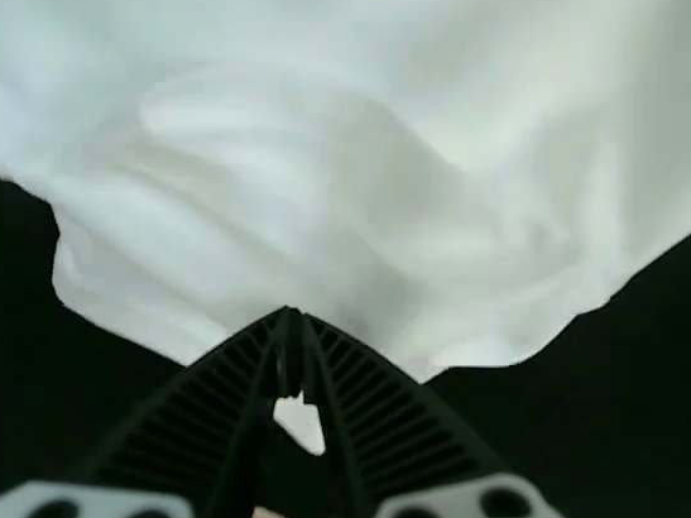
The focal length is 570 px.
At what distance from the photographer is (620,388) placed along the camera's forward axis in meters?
0.19

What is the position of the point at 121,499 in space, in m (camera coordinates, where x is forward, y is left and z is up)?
(0.076, 0.030, -0.032)

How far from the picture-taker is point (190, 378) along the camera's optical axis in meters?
0.10

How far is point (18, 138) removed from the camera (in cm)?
13.4

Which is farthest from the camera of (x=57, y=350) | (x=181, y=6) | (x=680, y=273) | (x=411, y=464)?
(x=57, y=350)

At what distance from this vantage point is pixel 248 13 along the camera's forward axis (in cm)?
11.8

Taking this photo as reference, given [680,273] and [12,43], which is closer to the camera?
[12,43]

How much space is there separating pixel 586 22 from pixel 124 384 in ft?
0.58

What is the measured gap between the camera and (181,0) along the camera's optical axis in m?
0.12

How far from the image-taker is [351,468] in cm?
8.7

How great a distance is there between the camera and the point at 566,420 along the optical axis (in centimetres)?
19.8

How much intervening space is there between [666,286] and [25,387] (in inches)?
8.33

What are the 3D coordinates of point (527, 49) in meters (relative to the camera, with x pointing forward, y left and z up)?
(0.122, -0.038, 0.044)

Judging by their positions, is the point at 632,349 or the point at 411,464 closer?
the point at 411,464

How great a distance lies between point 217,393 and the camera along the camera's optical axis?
101mm

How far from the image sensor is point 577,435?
7.96 inches

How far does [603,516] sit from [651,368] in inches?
3.20

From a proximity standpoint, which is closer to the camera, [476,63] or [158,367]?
[476,63]

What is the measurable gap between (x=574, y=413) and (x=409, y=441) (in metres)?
0.13

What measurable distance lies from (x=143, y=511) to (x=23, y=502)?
16 mm

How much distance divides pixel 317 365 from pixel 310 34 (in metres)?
0.07

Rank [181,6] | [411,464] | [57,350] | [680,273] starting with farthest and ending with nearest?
1. [57,350]
2. [680,273]
3. [181,6]
4. [411,464]

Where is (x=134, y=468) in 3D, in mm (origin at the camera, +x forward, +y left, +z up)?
(85, 31, -31)
